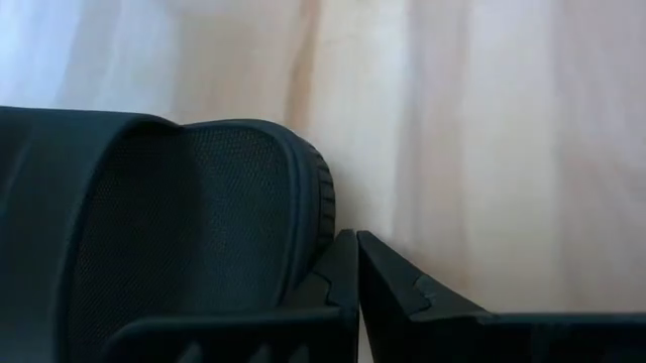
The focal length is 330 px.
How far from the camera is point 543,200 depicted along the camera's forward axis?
0.094m

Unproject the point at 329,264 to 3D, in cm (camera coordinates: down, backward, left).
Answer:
(1.9, -7.9, -0.1)

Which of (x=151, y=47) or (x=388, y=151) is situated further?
(x=151, y=47)

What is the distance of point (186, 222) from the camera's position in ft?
0.378

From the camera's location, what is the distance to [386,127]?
11.8cm

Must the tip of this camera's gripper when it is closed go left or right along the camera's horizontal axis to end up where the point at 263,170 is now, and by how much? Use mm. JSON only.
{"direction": "left", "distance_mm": 31}

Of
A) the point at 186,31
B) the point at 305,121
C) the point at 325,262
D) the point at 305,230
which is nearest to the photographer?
the point at 325,262

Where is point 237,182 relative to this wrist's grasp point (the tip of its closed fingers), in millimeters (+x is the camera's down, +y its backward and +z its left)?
(-20, -2, 40)

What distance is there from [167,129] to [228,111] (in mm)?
36

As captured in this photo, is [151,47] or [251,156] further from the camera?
[151,47]

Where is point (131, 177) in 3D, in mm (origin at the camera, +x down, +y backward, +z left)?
(-2, -113, 68)

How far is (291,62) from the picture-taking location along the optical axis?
0.140 m

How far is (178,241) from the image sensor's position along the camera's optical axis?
114 mm

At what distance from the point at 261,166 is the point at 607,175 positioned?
101 millimetres

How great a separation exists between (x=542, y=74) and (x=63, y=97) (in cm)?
25.4

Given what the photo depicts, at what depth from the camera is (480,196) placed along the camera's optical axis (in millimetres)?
101

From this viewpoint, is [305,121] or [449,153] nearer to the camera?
[449,153]

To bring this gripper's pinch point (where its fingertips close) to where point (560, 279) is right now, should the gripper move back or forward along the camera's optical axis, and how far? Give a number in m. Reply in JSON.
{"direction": "back", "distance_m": 0.021}

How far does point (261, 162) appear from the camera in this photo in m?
0.109

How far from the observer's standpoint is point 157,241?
114 millimetres

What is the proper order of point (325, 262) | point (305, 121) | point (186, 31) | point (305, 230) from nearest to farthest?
point (325, 262) → point (305, 230) → point (305, 121) → point (186, 31)

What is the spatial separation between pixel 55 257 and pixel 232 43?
0.373 feet

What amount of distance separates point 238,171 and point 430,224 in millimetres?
66

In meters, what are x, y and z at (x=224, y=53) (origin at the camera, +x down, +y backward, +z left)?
(-0.063, -0.157, 0.049)

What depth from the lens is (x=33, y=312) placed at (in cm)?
9.5

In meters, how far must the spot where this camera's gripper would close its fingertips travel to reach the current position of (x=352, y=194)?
0.018

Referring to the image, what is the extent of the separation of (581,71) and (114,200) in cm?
15.4
